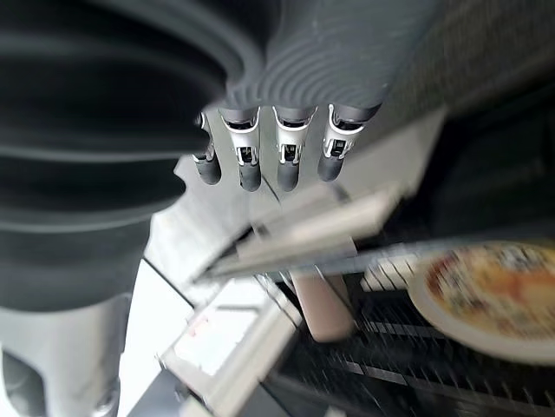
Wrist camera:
Q: Tell me the distance between the camera and the spot at [256, 76]. Use centimeters. Number only.
A: 7.2
Q: Tell me the distance between the camera and the spot at [408, 375]. Use centimeters. Number only.
A: 38.5
Q: Tell me the distance between the camera and the spot at [77, 157]. Use centimeters. Number only.
A: 4.4
Q: Tell me the distance between the camera and the spot at [113, 379]. Use centimeters. Number only.
A: 9.7
Q: Tell me the distance between the camera and the spot at [440, 88]. Use centimeters. Number only.
A: 58.7
Q: Tell me the distance between the camera and the spot at [81, 42]. Use centimeters. Number only.
A: 4.1
